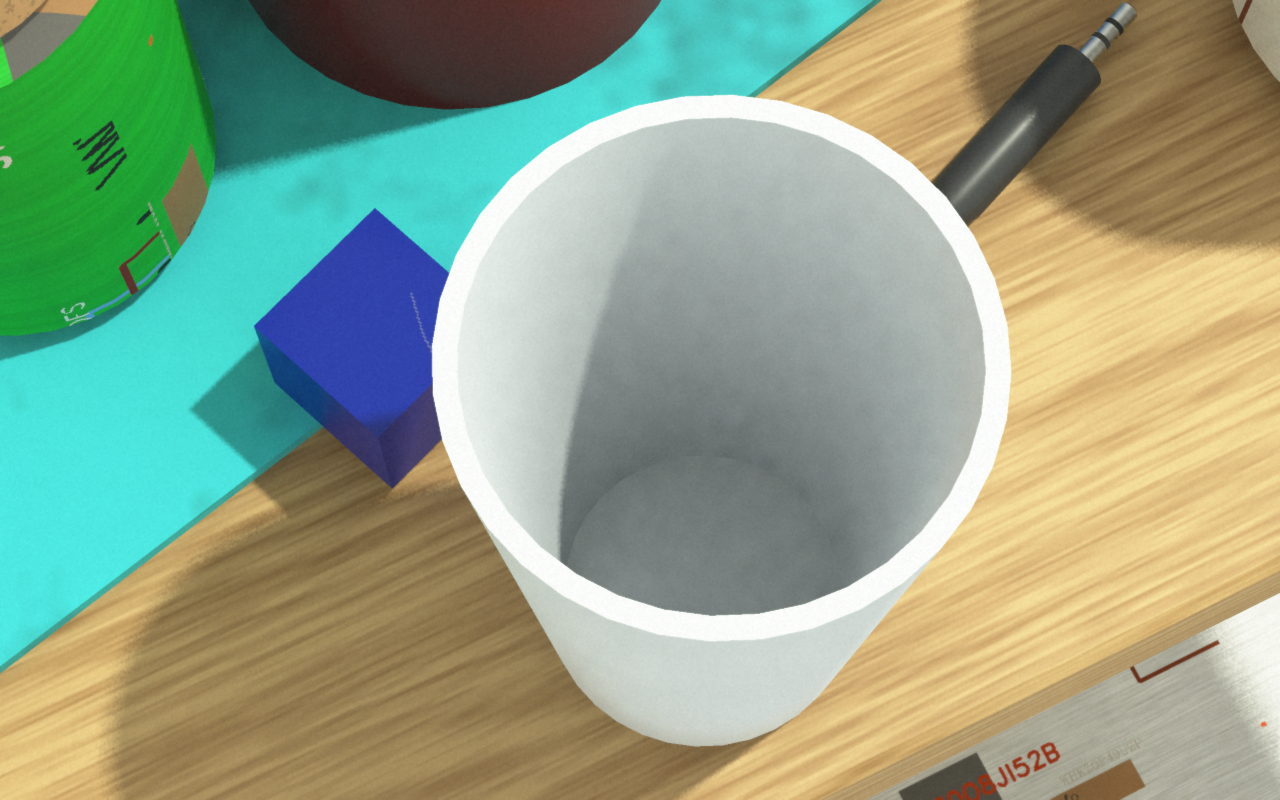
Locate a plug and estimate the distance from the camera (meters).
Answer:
(1027,120), 0.460 meters

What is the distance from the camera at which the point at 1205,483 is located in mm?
450

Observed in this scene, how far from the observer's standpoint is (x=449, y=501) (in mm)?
449

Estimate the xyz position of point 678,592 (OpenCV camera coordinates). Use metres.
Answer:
(0.006, 0.030, 0.440)

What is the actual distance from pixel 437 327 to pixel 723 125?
0.146 ft

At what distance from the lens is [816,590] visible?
44.0 cm

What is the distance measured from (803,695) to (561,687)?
0.05 m

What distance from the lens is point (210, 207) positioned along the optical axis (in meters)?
0.46

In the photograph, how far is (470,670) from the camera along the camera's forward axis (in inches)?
17.34

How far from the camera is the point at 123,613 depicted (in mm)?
443

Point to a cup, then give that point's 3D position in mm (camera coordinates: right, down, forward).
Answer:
(718, 400), at (12, 0, 428)

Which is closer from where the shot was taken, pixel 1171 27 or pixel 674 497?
pixel 674 497

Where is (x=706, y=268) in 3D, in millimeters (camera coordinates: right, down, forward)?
(9, -18, 388)

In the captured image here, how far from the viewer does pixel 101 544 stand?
444mm

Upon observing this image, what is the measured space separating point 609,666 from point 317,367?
0.08 metres

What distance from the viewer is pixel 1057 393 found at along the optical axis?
1.493ft

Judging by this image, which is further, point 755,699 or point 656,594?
point 656,594

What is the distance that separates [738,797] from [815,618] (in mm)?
109
